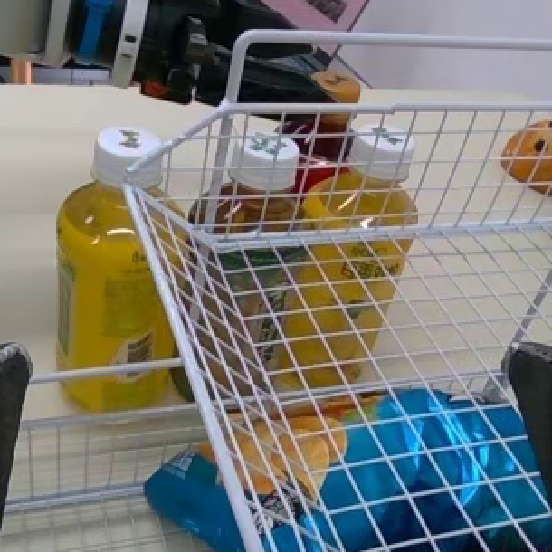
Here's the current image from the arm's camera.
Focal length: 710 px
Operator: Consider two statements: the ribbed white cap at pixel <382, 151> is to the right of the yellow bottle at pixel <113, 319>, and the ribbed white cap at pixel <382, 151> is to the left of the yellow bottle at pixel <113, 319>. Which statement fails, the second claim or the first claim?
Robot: the second claim
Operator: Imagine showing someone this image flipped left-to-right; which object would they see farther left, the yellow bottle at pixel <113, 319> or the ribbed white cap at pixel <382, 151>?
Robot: the ribbed white cap
